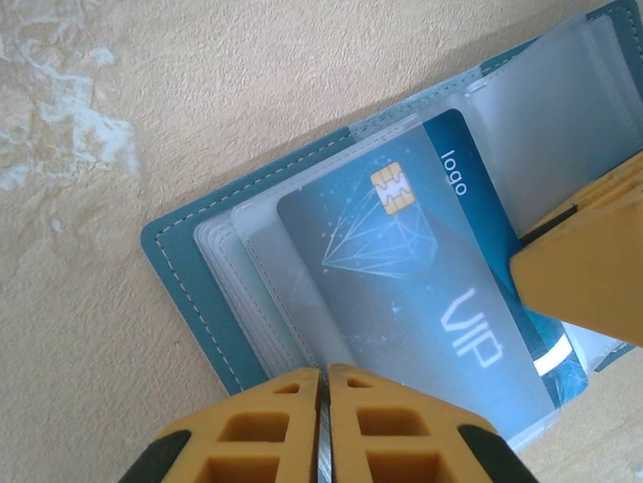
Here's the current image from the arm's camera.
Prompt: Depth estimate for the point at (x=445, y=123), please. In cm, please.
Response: The point at (x=445, y=123) sits about 9.8cm away.

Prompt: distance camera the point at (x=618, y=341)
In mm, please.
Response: About 123mm from the camera.

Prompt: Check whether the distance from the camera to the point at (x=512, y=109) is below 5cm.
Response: No.

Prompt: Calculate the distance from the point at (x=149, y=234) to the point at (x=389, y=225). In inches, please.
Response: Around 2.3in, point to point.

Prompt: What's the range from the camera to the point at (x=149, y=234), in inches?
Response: That's 3.6in.

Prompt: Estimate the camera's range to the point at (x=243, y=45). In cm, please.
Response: Looks like 9.7cm.

